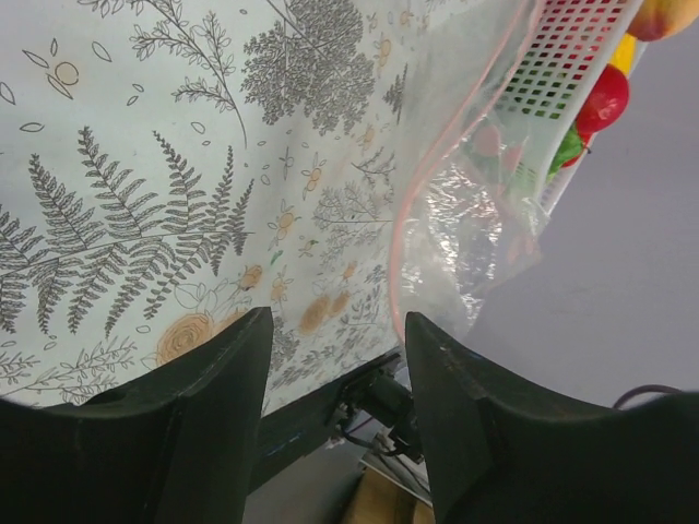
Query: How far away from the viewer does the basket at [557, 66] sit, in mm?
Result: 400 mm
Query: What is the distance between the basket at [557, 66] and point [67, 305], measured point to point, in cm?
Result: 43.9 cm
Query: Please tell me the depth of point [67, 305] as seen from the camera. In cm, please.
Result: 18.3 cm
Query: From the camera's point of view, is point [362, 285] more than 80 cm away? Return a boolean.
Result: False
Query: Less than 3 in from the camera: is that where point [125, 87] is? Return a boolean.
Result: False
